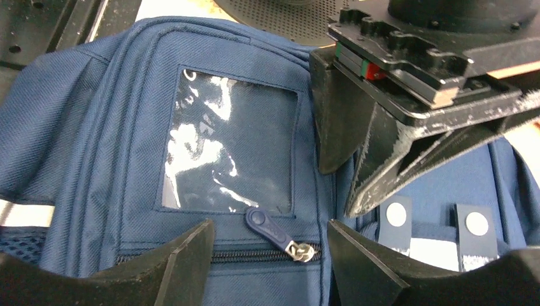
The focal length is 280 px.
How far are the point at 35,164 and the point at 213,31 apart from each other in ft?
0.39

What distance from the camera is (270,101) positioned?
0.580 ft

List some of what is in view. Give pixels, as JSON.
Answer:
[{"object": "clear window pocket", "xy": [229, 150]}]

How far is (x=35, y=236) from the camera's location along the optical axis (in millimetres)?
118

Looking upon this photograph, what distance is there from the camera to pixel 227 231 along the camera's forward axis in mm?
140

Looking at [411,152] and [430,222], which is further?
[430,222]

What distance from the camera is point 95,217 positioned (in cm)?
12.1

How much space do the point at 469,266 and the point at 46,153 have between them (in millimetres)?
250

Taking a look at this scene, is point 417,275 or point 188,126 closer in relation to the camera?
point 417,275

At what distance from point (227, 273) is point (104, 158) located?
80mm

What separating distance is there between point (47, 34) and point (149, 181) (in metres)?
0.14

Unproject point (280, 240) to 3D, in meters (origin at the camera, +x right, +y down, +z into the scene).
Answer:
(0.003, 0.044, 0.146)

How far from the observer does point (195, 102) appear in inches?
6.20

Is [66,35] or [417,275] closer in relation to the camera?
[417,275]

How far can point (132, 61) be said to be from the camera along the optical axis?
0.15 meters

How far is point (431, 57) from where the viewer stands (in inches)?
3.51

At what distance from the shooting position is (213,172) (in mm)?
148

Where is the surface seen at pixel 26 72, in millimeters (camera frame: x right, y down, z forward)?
(-126, -43, 138)
